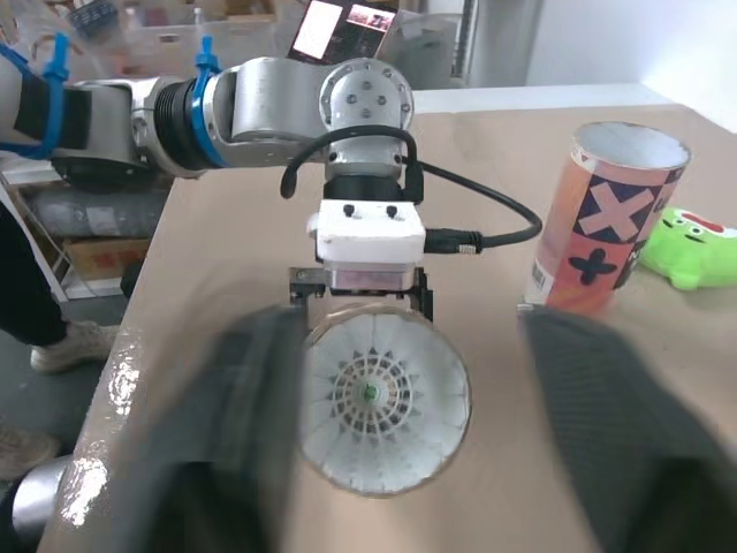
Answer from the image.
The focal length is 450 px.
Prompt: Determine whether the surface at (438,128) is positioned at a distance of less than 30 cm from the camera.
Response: No

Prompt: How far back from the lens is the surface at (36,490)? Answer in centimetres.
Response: 35.9 cm

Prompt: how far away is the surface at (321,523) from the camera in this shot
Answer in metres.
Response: 0.246 m

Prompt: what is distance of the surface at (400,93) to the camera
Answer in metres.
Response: 0.265 m

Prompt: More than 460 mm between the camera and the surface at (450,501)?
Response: No

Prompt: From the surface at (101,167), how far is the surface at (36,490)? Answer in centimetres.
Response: 26.6 cm

